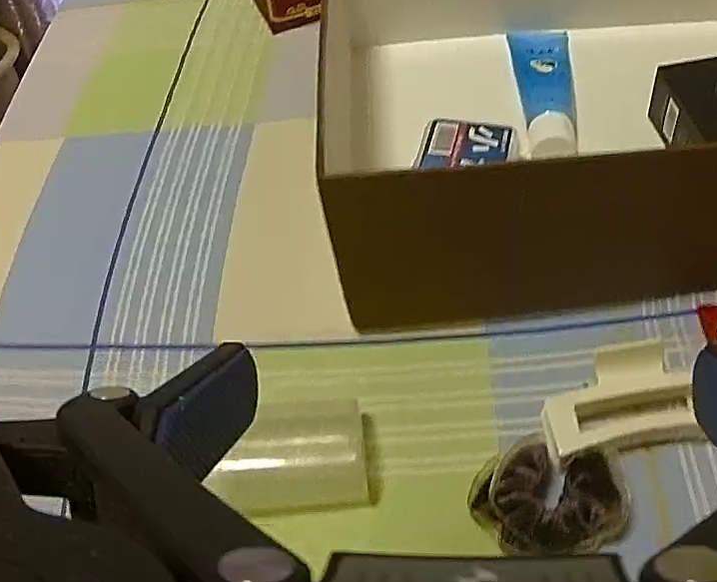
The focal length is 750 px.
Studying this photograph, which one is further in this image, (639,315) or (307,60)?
(307,60)

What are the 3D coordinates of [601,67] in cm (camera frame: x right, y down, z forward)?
(17.1, -15.8, 49.0)

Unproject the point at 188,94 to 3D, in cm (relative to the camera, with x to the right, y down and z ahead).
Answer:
(-12.9, -14.1, 52.6)

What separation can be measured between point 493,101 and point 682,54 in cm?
15.3

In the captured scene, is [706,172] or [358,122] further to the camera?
[358,122]

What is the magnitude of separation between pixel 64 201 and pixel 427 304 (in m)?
0.265

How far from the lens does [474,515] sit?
331 millimetres

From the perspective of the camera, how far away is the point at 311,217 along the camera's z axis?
0.449 metres

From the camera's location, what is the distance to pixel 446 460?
1.152 feet

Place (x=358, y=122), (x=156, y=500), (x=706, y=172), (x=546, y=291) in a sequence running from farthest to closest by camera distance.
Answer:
1. (x=358, y=122)
2. (x=546, y=291)
3. (x=706, y=172)
4. (x=156, y=500)

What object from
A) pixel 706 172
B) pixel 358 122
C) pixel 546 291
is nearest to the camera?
pixel 706 172

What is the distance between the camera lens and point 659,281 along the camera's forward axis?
366 mm

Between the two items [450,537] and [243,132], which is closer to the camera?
[450,537]

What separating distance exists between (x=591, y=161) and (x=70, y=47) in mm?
478

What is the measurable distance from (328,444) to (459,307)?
9.9 cm

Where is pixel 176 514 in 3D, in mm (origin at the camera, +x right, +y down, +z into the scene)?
(-20, 24, 76)

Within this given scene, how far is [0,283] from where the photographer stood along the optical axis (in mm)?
444

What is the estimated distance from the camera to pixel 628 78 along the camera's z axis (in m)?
0.482

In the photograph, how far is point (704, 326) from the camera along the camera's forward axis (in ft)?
1.200

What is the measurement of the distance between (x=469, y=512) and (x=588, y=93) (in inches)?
11.77

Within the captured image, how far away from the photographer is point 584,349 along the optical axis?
0.375 meters

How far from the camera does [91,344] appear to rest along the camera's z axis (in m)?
0.413

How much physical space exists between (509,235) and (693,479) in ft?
0.489
